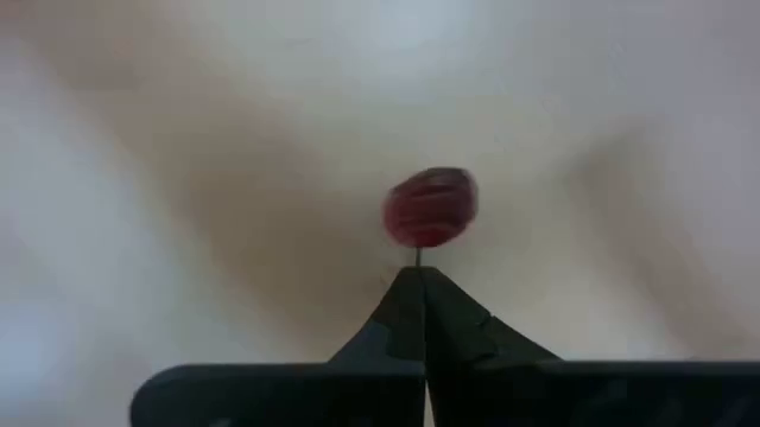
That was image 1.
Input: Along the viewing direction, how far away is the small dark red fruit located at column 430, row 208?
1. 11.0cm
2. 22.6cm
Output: 1
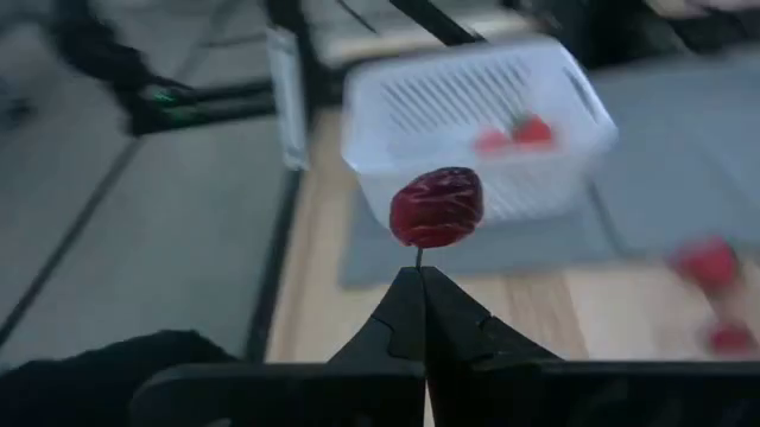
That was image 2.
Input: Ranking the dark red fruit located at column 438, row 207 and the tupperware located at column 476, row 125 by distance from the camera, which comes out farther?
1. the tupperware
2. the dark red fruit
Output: 1
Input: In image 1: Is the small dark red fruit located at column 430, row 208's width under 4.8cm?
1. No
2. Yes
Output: 2
